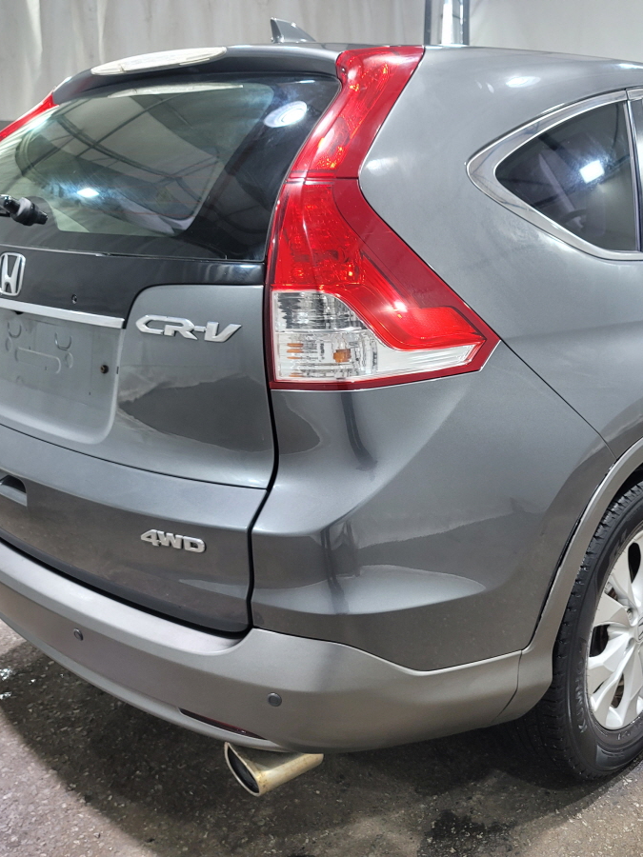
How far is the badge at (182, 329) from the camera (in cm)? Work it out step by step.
Opposite edges: (135, 322), (234, 334)
Real span ≈ 15.3 cm
Span in the image = √((234 − 135)² + (334 − 322)²) = 100 px
Focal length ≈ 830 px
Distance = focal length × real span / span in the image = 830 × 15.3 / 100 = 127.0 cm
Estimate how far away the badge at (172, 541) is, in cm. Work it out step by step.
Opposite edges: (140, 536), (206, 547)
Real span ≈ 10.5 cm
Span in the image = √((206 − 140)² + (547 − 536)²) = 67 px
Distance = focal length × real span / span in the image = 830 × 10.5 / 67 = 130.1 cm
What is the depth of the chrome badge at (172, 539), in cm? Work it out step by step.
Opposite edges: (140, 535), (205, 546)
Real span ≈ 10.4 cm
Span in the image = √((205 − 140)² + (546 − 535)²) = 66 px
Distance = focal length × real span / span in the image = 830 × 10.4 / 66 = 130.8 cm
